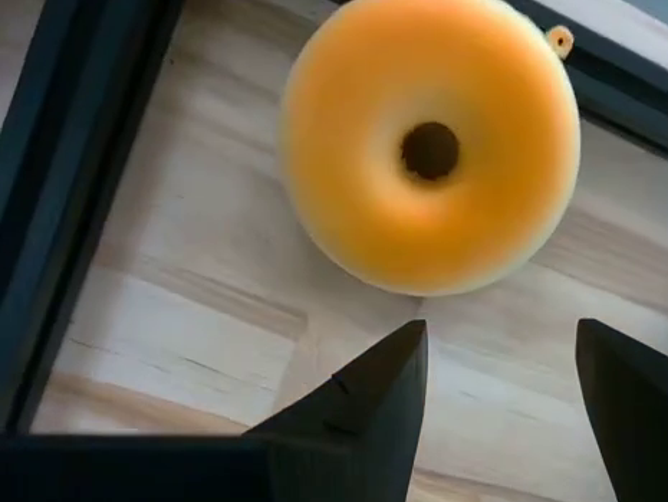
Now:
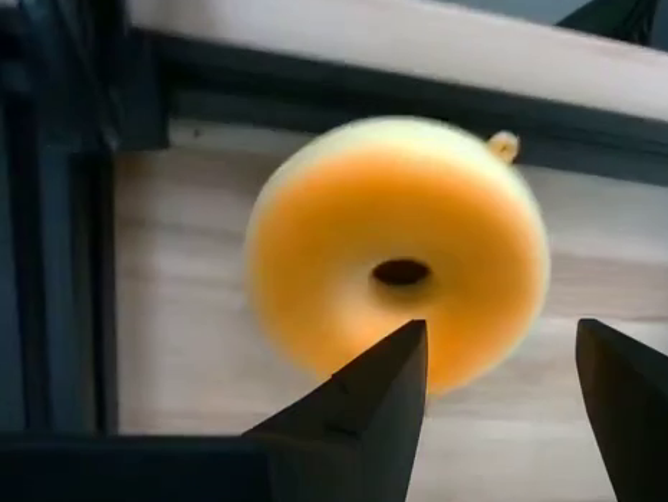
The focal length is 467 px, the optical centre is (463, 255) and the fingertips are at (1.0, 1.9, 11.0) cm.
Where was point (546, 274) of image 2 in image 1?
[571, 186]
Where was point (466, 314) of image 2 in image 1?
[485, 206]
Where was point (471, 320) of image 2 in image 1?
[488, 215]
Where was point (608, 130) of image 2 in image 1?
[648, 78]
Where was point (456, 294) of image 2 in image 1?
[481, 180]
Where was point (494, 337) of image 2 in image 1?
[504, 242]
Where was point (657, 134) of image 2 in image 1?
out of view
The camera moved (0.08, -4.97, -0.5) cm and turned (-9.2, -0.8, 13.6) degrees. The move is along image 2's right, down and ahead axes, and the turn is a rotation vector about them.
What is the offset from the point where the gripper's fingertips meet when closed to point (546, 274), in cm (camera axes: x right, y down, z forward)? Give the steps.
Match in image 1: (571, 186)
Lens distortion: small
Without the rotation = (571, 186) rotated by (9.2, 0.8, -13.6) degrees = (553, 81)
Parallax in y = 81 - 274 = -193 px
Pixels from centre = 81 - 255 = -174 px
Depth = (focal length · move down - pixels from centre · move ahead) / parallax = (467 · (-4.97) - (-174) · (-0.5)) / (-193) = (-2320.99 - 87) / (-193) = -2407.99 / (-193) = 12.5 cm
Right of the camera = (x - centre x) · depth / focal length = (546 - 463) · 12.5 / 467 = 2.2 cm
Down from the camera = (y - centre y) · depth / focal length = (274 - 255) · 12.5 / 467 = 0.5 cm
Offset = (right, down, depth) - fingertips = (2.2, 0.5, 12.5) - (1.0, 1.9, 11.0) = (1.2, -1.4, 1.5) cm
Between the fingers? no
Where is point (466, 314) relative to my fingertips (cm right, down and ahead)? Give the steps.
Match in image 1: (485, 206)
Lens distortion: small
Without the rotation = (485, 206) rotated by (9.2, 0.8, -13.6) degrees = (471, 124)
Parallax in y = 124 - 314 = -190 px
Pixels from centre = 124 - 255 = -131 px
Depth = (focal length · move down - pixels from centre · move ahead) / parallax = (467 · (-4.97) - (-131) · (-0.5)) / (-190) = (-2320.99 - 65.5) / (-190) = -2386.49 / (-190) = 12.6 cm
Right of the camera = (x - centre x) · depth / focal length = (466 - 463) · 12.6 / 467 = 0.1 cm
Down from the camera = (y - centre y) · depth / focal length = (314 - 255) · 12.6 / 467 = 1.6 cm
Offset = (right, down, depth) - fingertips = (0.1, 1.6, 12.6) - (1.0, 1.9, 11.0) = (-0.9, -0.3, 1.6) cm
Between the fingers? no
